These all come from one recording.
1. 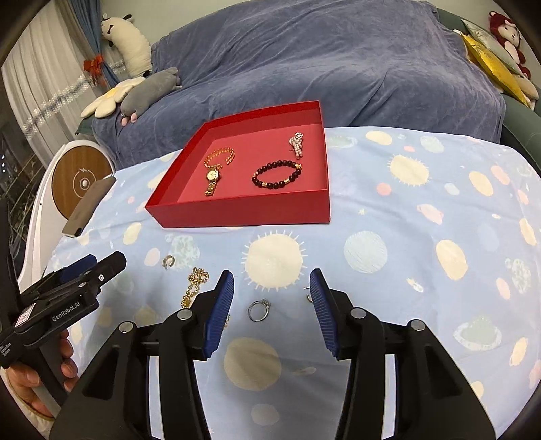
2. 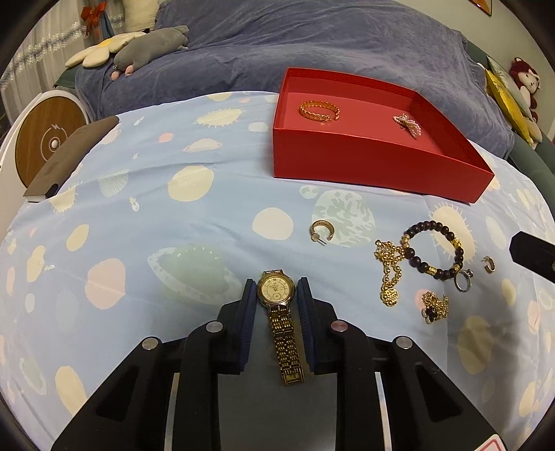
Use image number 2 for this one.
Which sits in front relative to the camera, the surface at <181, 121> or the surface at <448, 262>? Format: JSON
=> {"result": "surface at <448, 262>"}
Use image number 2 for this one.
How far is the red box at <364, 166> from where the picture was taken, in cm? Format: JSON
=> {"result_cm": 16.3}
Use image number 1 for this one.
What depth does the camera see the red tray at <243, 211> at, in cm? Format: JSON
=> {"result_cm": 22.4}
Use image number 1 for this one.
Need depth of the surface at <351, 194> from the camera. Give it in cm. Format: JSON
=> {"result_cm": 23.9}
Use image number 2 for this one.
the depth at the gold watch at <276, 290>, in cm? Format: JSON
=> {"result_cm": 12.0}
